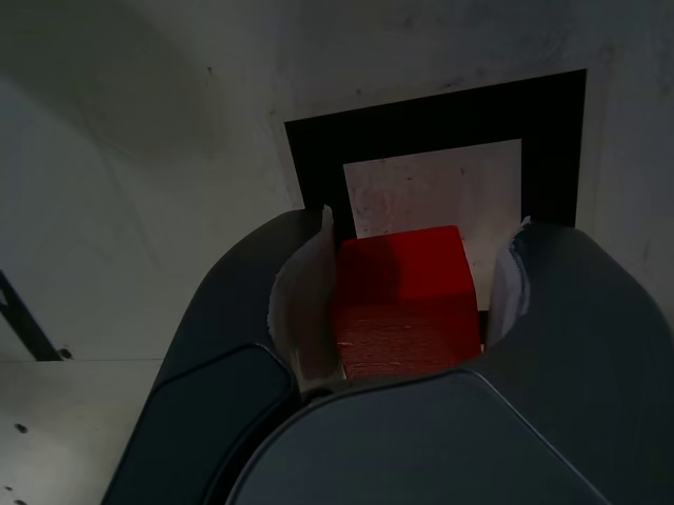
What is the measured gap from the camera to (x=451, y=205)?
152mm

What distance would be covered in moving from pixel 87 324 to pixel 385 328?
18.2 centimetres

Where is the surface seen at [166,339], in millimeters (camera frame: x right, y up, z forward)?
(-87, -45, 214)

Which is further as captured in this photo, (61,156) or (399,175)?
(61,156)

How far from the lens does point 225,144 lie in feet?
0.510

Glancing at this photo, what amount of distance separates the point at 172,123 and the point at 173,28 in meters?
0.032

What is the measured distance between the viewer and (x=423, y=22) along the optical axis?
12.5 cm

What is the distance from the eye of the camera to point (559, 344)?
68 mm

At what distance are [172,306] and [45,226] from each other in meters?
0.069

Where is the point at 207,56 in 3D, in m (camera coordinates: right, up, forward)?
(-0.043, 0.068, 0.141)

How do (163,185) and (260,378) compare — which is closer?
(260,378)

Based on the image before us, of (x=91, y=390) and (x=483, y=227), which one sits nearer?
(x=483, y=227)

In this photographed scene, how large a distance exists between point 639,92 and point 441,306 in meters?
0.091

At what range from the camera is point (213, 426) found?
66 mm

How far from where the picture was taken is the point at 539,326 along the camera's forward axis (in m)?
0.071

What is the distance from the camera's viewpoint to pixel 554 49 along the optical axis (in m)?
0.122

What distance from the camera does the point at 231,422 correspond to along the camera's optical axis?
2.61 inches

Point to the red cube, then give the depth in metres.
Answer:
[405,305], 0.111 metres
